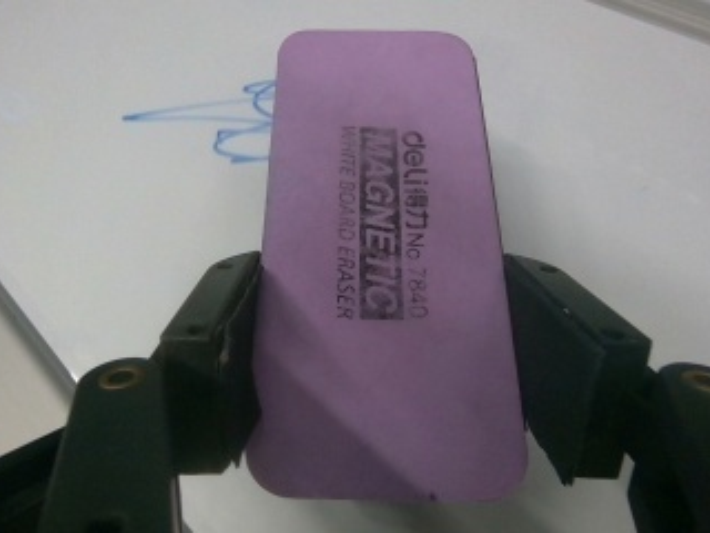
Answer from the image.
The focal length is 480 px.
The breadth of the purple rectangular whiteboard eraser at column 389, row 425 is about 0.046 metres.
